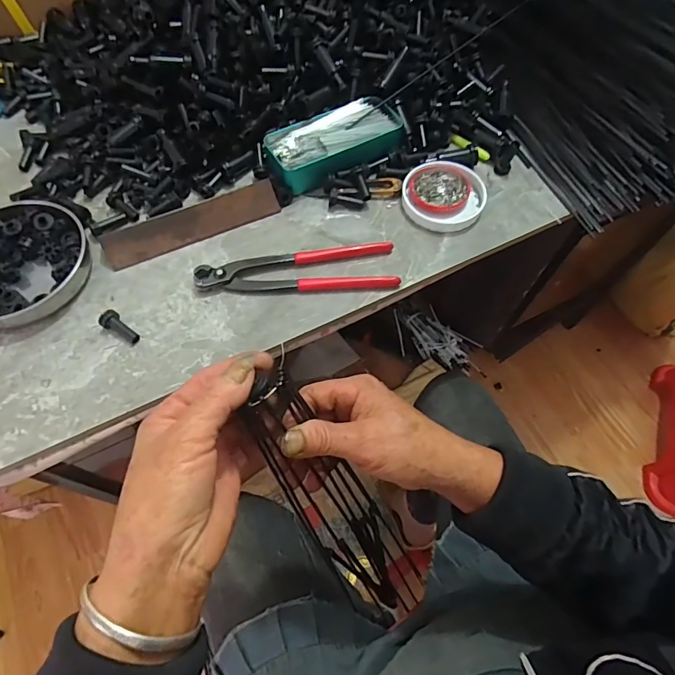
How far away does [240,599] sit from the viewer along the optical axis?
0.485 m

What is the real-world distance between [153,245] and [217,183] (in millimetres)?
104

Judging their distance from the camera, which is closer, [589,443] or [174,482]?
[174,482]

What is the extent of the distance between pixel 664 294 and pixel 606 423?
1.241 feet

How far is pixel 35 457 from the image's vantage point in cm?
37.8

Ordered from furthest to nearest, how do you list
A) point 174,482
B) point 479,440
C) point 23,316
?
point 479,440
point 23,316
point 174,482

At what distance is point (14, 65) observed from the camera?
56.9cm

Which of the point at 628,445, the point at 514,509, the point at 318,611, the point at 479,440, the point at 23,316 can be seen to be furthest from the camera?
the point at 628,445

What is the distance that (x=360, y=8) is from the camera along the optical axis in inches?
22.03

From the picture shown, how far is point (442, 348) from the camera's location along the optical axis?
120.8 centimetres

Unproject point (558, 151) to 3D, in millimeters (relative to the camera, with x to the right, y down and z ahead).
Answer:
(262, -221, 530)

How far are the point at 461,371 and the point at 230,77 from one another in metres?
0.929

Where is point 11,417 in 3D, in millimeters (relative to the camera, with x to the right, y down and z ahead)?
(-281, 69, 384)

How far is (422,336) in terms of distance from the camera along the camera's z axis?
48.74 inches

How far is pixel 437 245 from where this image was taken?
18.49 inches

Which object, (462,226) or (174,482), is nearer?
(174,482)

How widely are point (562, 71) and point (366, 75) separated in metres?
0.242

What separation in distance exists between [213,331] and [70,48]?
48.5 cm

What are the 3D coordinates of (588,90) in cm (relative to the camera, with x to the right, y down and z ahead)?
(29.6, -29.1, 52.6)

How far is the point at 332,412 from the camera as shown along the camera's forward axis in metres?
0.318

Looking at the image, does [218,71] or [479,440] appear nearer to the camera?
[218,71]

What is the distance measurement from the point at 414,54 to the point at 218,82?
0.240 metres

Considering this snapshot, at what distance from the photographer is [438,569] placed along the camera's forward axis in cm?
52.9
